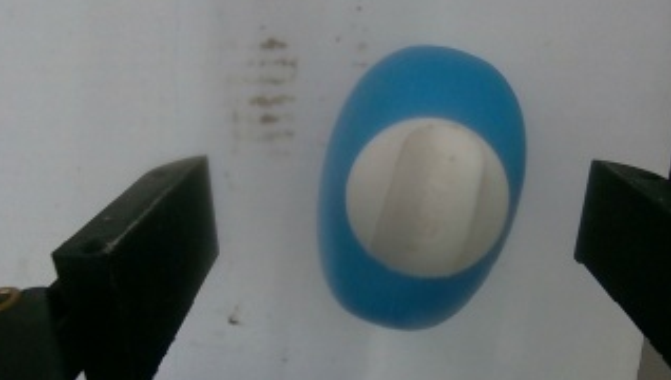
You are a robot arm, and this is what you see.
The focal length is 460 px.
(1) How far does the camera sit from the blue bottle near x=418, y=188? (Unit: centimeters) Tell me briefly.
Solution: From the viewpoint of this photo, the blue bottle near x=418, y=188 is 8.2 cm away.
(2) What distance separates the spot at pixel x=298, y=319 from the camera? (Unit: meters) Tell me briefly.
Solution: Relative to the camera, the spot at pixel x=298, y=319 sits at a depth of 0.303 m.
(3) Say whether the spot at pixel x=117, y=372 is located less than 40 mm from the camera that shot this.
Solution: no
